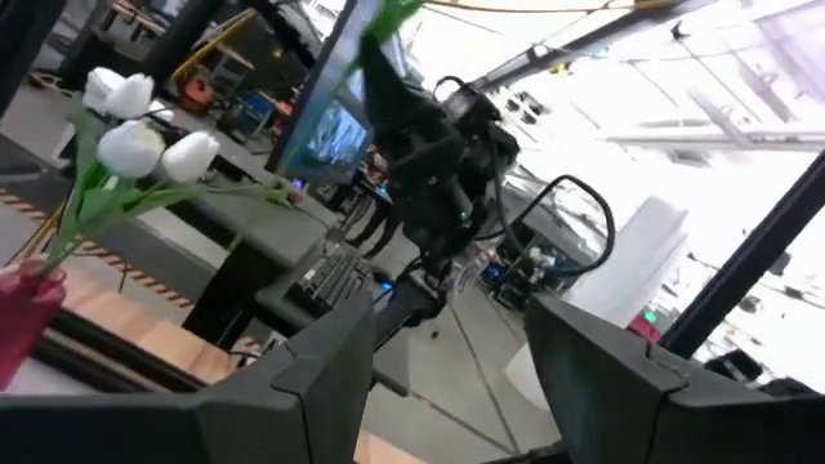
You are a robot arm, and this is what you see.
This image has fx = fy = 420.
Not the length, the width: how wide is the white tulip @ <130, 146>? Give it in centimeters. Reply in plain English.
Width-wise, the white tulip @ <130, 146> comes in at 4.2 cm.
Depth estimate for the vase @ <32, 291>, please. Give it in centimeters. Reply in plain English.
The distance from the camera to the vase @ <32, 291> is 37.2 cm.
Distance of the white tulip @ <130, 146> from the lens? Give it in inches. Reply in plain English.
From the lens, the white tulip @ <130, 146> is about 11.4 in away.
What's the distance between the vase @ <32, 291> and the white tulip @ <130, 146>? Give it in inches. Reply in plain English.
As the crow flies, the vase @ <32, 291> to the white tulip @ <130, 146> is 7.9 in.
